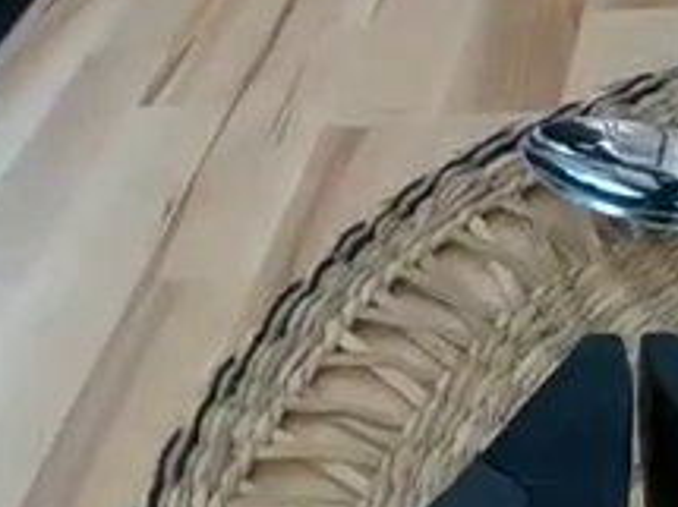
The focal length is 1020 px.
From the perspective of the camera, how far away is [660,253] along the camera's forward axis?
10.85 inches

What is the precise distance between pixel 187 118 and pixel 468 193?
132mm

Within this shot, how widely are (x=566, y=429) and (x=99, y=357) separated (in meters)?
0.275

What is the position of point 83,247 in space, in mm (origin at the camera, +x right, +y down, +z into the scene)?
(-85, -3, 375)

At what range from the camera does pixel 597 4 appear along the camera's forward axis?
35.9cm

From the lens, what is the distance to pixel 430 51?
376mm

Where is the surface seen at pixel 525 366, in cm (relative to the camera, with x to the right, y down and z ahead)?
(5.0, 3.0, 27.0)

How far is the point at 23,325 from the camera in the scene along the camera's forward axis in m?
0.360

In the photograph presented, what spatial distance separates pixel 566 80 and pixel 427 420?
0.441 ft

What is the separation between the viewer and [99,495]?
0.302m

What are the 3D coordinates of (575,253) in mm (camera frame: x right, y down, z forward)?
(68, 0, 287)

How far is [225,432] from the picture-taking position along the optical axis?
296 millimetres

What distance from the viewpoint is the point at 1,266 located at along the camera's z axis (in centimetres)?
38.5

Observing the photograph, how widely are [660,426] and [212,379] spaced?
23.2 cm

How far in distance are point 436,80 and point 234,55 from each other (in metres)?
0.095

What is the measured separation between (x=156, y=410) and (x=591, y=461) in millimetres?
253

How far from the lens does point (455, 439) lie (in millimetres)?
264

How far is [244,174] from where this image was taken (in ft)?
1.209
